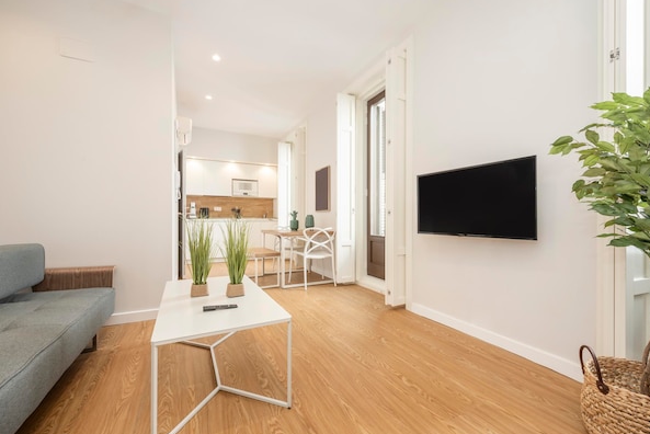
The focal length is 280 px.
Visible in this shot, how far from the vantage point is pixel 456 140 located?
249cm

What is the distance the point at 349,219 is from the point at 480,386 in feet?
9.34

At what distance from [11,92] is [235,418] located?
3.13 metres

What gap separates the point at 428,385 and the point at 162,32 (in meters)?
3.74

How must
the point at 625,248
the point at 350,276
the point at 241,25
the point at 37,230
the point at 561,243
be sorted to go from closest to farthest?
the point at 625,248 < the point at 561,243 < the point at 37,230 < the point at 241,25 < the point at 350,276

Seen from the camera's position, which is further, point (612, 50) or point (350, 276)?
point (350, 276)

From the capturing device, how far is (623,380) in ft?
4.45

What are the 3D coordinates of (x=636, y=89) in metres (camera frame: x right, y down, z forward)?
(1.63, -0.67, 1.48)

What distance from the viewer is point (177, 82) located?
420cm

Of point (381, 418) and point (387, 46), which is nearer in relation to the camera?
point (381, 418)

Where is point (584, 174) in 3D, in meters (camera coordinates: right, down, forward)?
(1.15, -0.19, 1.25)

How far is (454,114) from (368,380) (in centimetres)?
224

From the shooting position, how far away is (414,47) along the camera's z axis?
294 centimetres

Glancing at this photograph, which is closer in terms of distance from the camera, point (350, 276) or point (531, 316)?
point (531, 316)

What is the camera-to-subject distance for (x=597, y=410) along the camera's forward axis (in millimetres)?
1222

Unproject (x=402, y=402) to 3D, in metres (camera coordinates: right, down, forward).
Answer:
(0.41, 0.98, 1.50)

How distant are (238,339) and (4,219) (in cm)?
218

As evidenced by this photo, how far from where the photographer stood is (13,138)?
238cm

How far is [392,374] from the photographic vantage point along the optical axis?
1.78 m

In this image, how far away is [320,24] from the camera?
2.96 m

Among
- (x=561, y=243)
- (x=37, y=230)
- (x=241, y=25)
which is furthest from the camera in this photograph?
(x=241, y=25)

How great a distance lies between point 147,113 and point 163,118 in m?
0.14

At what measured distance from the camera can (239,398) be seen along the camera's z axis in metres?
1.54
